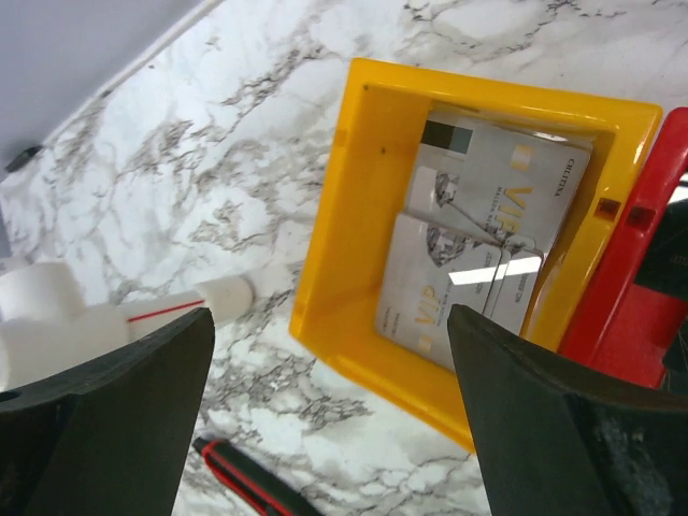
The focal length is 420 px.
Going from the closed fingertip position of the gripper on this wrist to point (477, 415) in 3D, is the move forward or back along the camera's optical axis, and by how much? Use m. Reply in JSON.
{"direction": "back", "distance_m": 0.033}

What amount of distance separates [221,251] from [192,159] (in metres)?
0.085

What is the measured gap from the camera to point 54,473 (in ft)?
0.221

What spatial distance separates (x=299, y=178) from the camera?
31.0 cm

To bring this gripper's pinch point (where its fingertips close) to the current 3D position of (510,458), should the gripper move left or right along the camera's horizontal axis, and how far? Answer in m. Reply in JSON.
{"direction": "right", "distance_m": 0.043}

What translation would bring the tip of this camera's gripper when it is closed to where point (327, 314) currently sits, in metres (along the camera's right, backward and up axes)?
(-0.005, -0.087, -0.010)

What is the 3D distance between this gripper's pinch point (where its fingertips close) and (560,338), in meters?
0.087

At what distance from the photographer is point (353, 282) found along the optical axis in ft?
0.801

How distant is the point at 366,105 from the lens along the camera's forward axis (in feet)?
0.629

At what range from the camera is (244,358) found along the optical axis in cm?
36.6

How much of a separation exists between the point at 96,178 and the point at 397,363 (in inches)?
15.57

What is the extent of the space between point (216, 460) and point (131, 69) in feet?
1.233

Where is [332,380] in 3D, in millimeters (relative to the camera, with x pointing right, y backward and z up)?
(-11, -318, -90)

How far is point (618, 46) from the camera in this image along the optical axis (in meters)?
0.199

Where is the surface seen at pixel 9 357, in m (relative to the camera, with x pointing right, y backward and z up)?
(-0.160, -0.197, -0.046)

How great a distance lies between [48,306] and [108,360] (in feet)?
0.520

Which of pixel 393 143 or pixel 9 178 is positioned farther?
pixel 9 178

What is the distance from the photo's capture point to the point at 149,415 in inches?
3.91

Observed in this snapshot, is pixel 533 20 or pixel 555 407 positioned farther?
pixel 533 20

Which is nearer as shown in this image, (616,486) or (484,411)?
(616,486)

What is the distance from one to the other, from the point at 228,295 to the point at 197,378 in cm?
19.3

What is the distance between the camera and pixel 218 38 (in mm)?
336

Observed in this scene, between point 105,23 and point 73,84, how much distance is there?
101 millimetres

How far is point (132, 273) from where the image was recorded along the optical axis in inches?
17.38

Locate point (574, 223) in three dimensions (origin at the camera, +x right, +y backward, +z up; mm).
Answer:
(108, -198, 18)

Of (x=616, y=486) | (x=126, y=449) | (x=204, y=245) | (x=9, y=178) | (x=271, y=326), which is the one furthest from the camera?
(x=9, y=178)

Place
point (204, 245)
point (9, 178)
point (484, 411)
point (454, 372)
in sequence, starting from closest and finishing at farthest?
point (484, 411)
point (454, 372)
point (204, 245)
point (9, 178)
